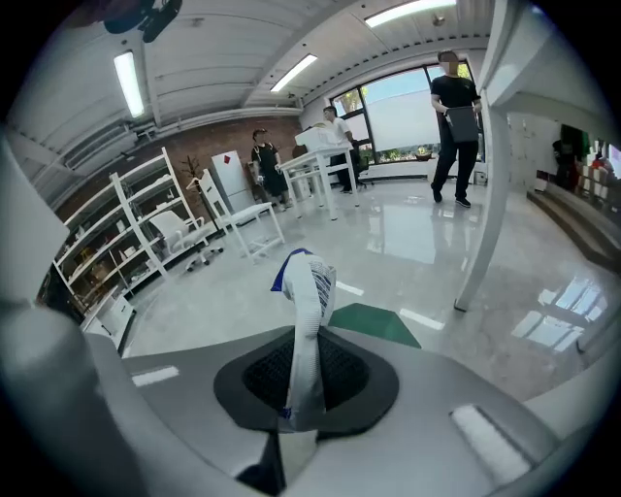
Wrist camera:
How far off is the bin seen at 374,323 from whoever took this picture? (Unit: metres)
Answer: approximately 0.31 m
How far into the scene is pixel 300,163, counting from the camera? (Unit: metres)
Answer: approximately 1.54 m
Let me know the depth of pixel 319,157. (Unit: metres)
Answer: approximately 1.31 m
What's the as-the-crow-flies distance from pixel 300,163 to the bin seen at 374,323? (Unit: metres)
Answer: approximately 1.75 m
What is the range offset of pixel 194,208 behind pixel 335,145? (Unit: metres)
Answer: approximately 1.07 m
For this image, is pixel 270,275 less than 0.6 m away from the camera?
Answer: no
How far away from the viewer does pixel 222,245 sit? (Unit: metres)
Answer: approximately 2.18 m
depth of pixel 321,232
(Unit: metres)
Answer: approximately 1.45 m
